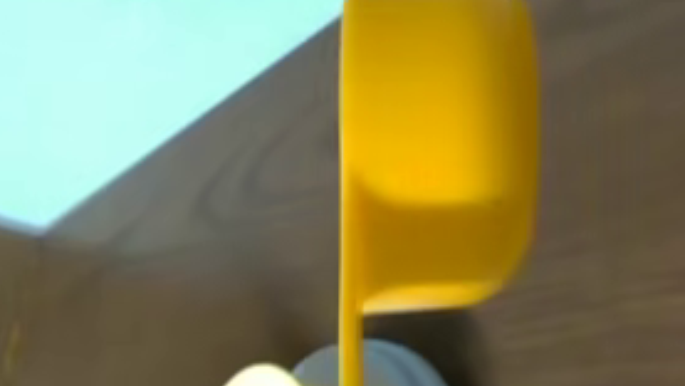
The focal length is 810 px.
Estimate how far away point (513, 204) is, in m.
0.104
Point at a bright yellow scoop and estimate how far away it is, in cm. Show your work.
Location: (438, 45)
Edge pixels: (342, 211), (532, 211)
Apparent size = 532 - 342 = 190 px
Physical size ≈ 2.6 cm
Distance from the camera = focal length * physical size / apparent size = 810 * 2.6 / 190 = 11.1 cm
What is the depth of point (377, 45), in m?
0.103
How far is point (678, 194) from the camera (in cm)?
32.9
